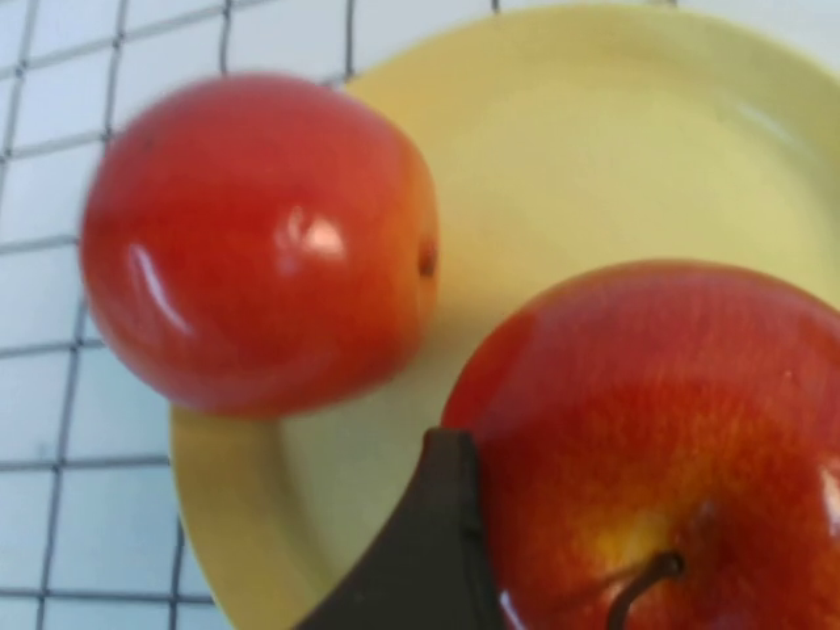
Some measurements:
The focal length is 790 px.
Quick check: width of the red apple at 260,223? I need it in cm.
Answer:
7.3 cm
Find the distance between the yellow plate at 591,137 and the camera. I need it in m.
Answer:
0.208 m
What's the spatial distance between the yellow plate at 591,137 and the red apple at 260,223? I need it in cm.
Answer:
10.2 cm
